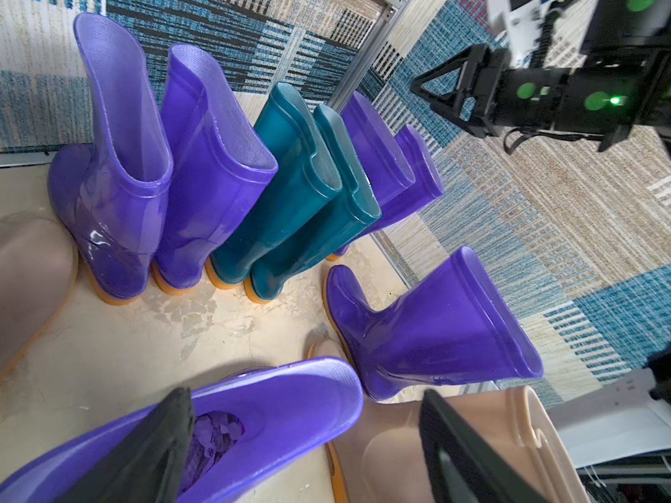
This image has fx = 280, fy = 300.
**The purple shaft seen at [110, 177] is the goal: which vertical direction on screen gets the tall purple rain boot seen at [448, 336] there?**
Up

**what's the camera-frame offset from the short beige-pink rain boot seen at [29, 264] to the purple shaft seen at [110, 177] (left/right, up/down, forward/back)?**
172 millimetres to the right, 63 millimetres up, 119 millimetres back

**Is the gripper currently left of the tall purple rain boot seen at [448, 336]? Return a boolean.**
True

